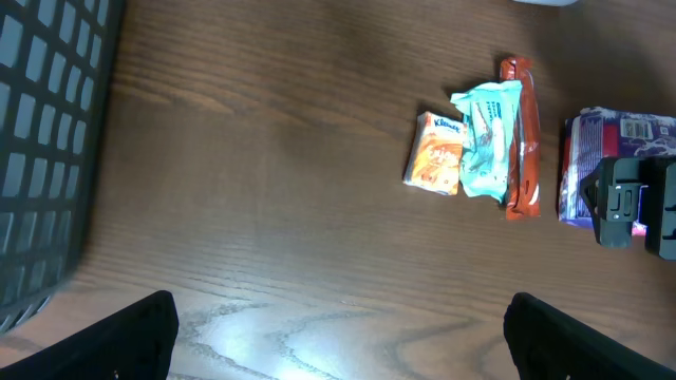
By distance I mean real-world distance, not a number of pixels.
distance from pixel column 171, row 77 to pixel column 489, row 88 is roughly 31.6 centimeters
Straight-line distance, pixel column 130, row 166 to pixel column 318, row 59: 21.3 centimeters.
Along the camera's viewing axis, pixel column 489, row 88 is 34.3 centimeters out.
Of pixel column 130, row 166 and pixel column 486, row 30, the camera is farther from pixel column 486, row 30.
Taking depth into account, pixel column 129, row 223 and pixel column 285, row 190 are 15.0 centimeters apart.
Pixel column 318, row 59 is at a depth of 35.6 centimeters.
